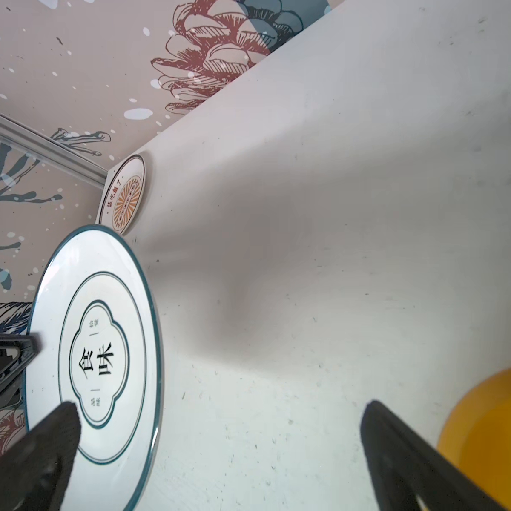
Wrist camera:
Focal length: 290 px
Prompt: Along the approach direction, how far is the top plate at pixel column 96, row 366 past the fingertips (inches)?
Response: About 3.0 inches along the axis.

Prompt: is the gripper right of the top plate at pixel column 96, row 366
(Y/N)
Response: Y

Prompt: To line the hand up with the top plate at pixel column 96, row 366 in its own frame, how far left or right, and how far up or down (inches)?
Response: It's 3.2 inches to the left and 2.4 inches down.

